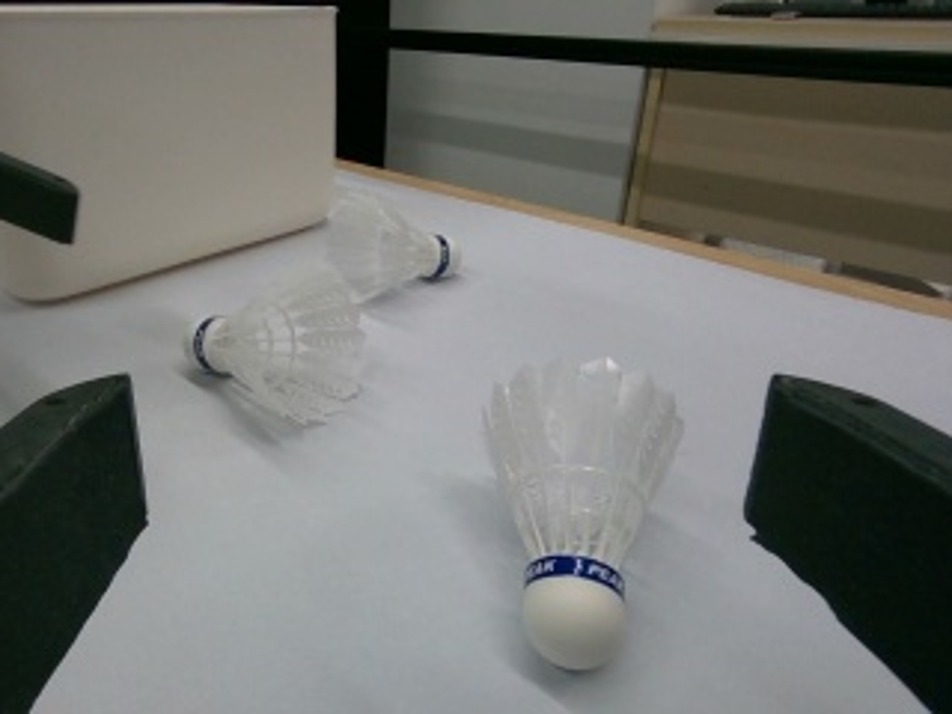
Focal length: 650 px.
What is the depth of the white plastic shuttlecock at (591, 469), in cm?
17.7
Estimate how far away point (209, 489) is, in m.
0.23
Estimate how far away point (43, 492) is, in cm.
6.9
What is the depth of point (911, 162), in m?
1.12
